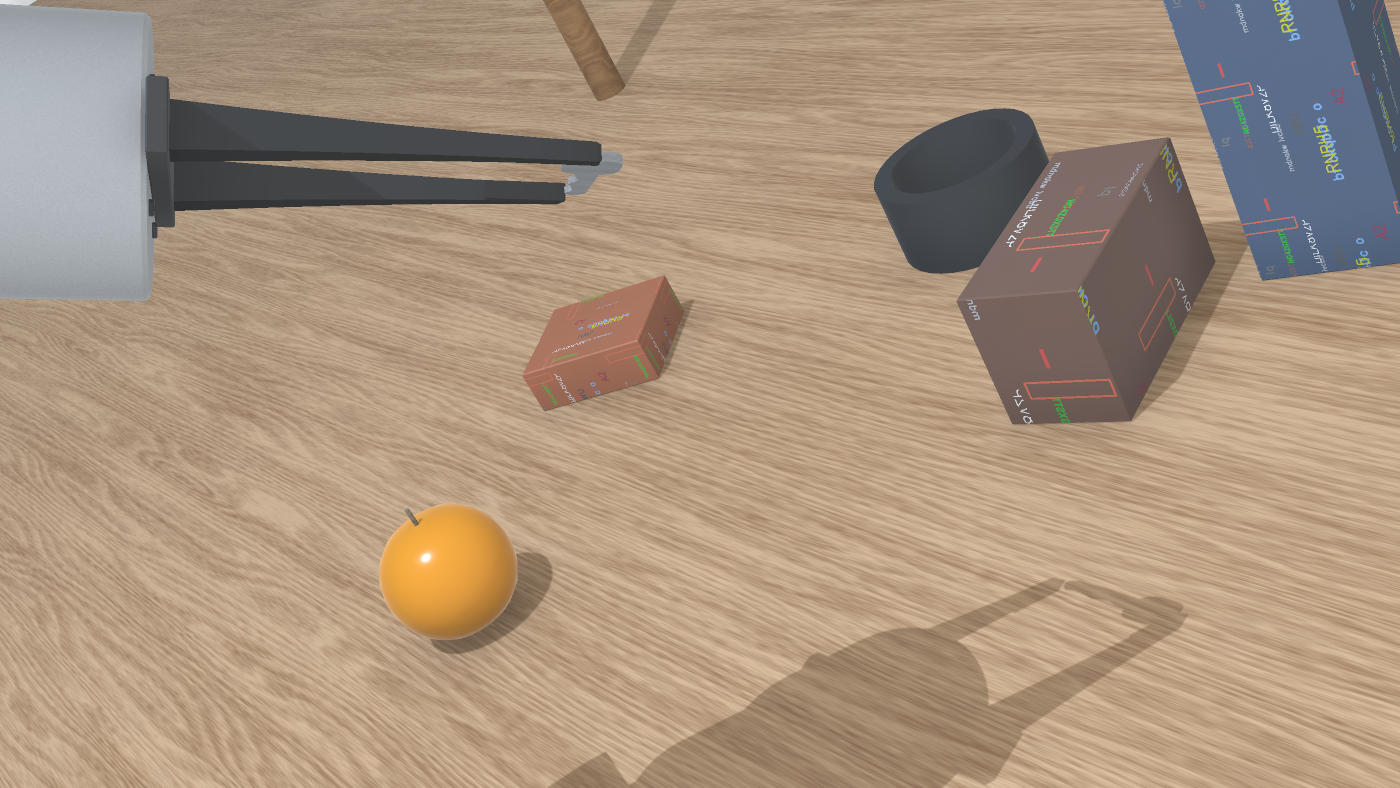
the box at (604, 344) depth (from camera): 105.3 centimeters
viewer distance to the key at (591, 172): 55.0 centimeters
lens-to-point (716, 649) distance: 81.0 centimeters
